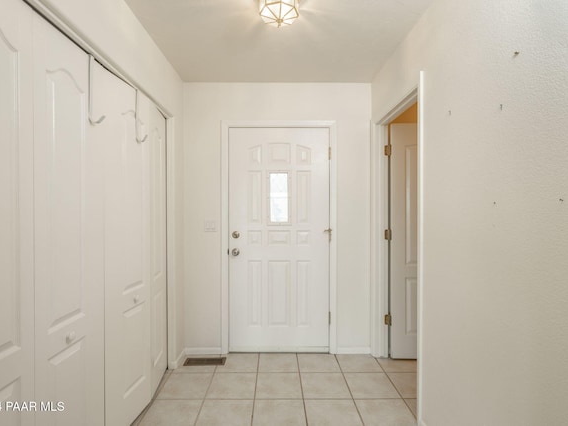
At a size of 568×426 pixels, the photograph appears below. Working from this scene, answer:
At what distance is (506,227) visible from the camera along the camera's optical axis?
1.10 metres

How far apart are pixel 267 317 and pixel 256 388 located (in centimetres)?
65

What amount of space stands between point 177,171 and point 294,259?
1.28 metres

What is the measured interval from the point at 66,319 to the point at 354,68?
8.16 feet

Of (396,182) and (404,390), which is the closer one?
(404,390)

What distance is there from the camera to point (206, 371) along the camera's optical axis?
7.97 feet

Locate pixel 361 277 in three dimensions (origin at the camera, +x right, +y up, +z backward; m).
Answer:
(0.70, -0.59, -2.74)

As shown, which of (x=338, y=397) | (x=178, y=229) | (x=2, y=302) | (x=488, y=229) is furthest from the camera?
(x=178, y=229)

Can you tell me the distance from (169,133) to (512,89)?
2210 millimetres

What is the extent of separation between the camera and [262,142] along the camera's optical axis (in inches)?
108

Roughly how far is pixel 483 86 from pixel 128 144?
1807mm

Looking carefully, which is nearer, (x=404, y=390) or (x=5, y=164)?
(x=5, y=164)

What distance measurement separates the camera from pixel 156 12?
1760 mm

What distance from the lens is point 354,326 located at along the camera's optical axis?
2.73 meters

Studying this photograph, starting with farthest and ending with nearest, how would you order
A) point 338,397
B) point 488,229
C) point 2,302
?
point 338,397 > point 488,229 > point 2,302

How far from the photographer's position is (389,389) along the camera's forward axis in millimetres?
2186

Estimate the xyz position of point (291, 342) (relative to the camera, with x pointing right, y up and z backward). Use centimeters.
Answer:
(7, -118, -275)

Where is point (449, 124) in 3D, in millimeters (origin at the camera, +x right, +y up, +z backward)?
(810, 434, -1483)

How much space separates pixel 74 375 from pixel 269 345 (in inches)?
66.8

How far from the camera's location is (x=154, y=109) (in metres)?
2.16

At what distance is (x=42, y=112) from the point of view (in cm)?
113

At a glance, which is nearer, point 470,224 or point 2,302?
point 2,302

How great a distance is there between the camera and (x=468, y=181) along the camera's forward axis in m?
1.33
